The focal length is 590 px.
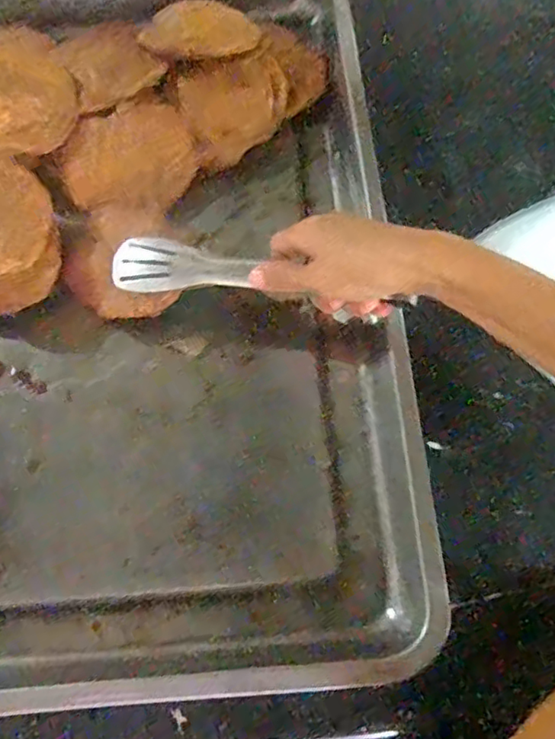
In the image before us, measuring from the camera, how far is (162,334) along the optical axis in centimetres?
45.4

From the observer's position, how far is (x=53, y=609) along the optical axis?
40.0 cm

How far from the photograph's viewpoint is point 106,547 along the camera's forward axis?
0.417m

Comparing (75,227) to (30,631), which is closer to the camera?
(30,631)

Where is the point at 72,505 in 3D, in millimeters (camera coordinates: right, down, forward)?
(-149, 99, 431)

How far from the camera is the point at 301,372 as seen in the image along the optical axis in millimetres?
453

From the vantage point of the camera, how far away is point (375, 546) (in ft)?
1.304

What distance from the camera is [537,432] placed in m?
0.438

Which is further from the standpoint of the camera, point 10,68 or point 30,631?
point 10,68

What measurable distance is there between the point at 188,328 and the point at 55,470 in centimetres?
14.4

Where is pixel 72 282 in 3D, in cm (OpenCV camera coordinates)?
(-15.9, -6.8, 46.2)

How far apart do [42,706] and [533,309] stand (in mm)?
359

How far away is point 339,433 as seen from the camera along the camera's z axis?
43.5 centimetres

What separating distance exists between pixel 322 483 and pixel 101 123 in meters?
0.337

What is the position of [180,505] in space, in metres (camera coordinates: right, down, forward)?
(-0.070, 0.098, 0.429)

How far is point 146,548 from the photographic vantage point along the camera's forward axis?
0.417m

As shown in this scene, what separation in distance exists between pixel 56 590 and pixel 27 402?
0.140 m

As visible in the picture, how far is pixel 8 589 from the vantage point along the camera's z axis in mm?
408

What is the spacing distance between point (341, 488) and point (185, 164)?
0.948ft

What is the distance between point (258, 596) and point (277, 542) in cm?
3.7

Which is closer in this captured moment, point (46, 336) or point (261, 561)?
point (261, 561)
